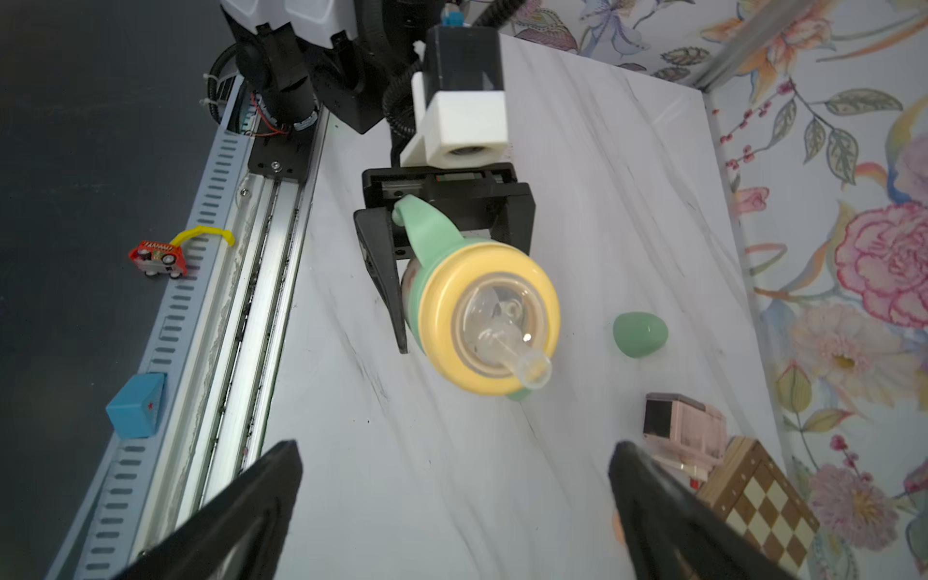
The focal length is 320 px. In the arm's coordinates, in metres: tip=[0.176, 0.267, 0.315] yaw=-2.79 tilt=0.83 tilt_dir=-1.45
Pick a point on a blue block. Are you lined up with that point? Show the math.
Blue block: pixel (133, 405)
Where the gripper would land if lowered straight down: (391, 416)
Error right in the picture: about -0.238 m
Error up in the picture: about 0.008 m
Picture right, in the arm's axes = (cos(yaw), sin(yaw)) = (cos(-2.79), sin(-2.79)) = (-0.939, -0.344)
Picture up, in the arm's axes = (-sin(yaw), cos(yaw)) = (0.344, -0.939)
Move = error right * picture right + error up * picture up = -0.238 * (-0.939, -0.344) + 0.008 * (0.344, -0.939) = (0.226, 0.074) m
Goal = tip + move = (0.176, 0.267) + (0.226, 0.074) = (0.402, 0.341) m
Distance to move = sqrt(0.226^2 + 0.074^2) = 0.238 m
Lined up (within 0.02 m)? 0.238 >= 0.02, so no
